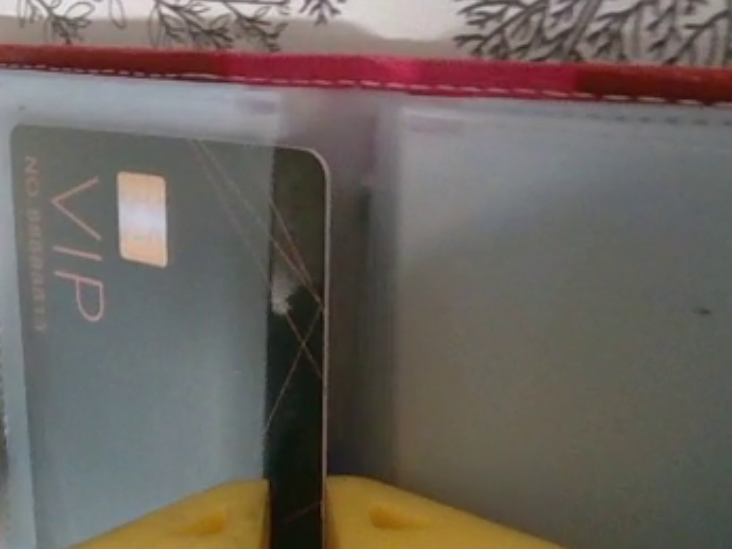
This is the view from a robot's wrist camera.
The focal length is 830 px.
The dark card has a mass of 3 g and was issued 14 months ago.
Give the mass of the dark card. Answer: 3 g
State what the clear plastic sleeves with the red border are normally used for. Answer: Holding and protecting cards
i need the depth for the red holder located at (663, 331)
[mm] Leave out the unit. Answer: 78
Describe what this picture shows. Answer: Yellow gripper fingers are at the edge of a dark card tucked into a clear plastic sleeve with a red stitched border, next to an empty-looking clear sleeve.
